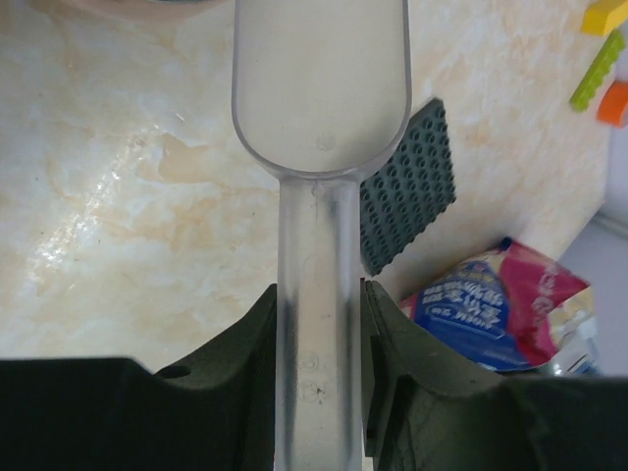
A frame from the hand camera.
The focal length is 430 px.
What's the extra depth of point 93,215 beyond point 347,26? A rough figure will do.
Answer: Around 112 millimetres deeper.
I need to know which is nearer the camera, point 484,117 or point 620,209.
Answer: It looks like point 484,117 is nearer.
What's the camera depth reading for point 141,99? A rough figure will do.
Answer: Depth: 224 millimetres.
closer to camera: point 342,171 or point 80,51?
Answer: The nearer one is point 342,171.
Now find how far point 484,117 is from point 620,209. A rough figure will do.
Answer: About 607 millimetres apart.
